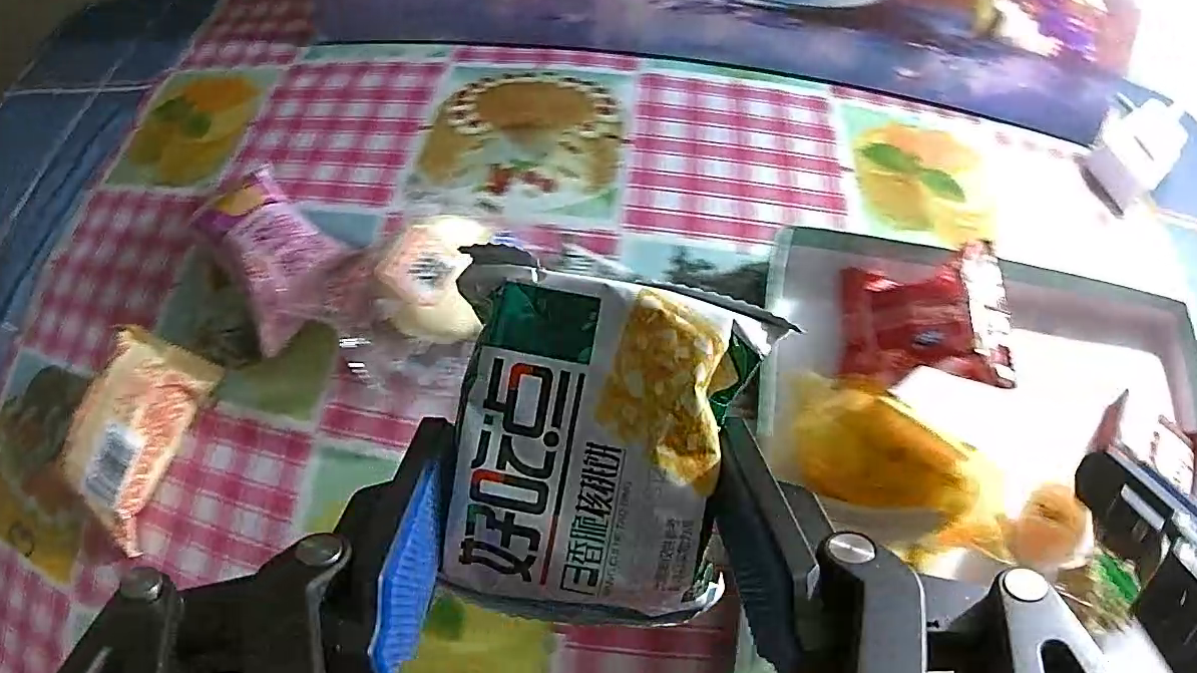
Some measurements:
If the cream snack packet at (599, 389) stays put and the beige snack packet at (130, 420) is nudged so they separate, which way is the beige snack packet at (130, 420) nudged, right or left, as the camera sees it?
Left.
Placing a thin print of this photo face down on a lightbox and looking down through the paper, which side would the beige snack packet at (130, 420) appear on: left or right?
Right.
